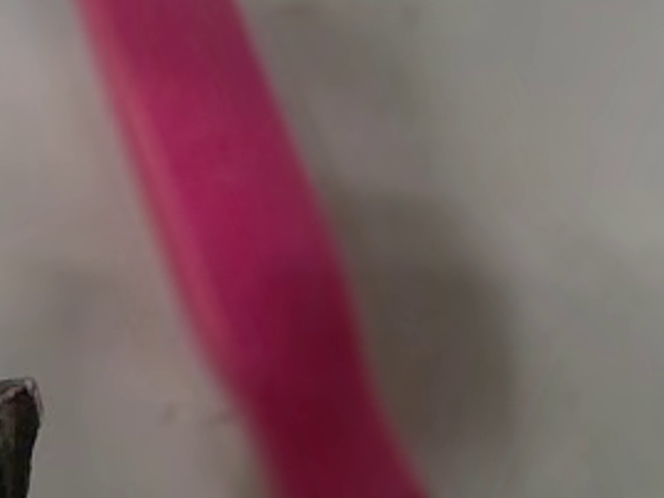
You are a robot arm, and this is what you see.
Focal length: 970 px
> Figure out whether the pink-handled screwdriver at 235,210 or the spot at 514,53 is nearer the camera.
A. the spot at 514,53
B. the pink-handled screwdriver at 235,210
B
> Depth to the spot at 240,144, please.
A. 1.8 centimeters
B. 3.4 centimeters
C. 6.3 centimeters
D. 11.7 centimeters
D
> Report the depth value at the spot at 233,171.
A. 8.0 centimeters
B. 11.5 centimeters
B
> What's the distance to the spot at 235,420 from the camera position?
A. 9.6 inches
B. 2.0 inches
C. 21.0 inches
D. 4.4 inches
D
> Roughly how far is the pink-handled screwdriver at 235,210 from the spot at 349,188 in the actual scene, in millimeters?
18 millimeters
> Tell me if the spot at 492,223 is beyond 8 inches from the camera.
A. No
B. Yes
A
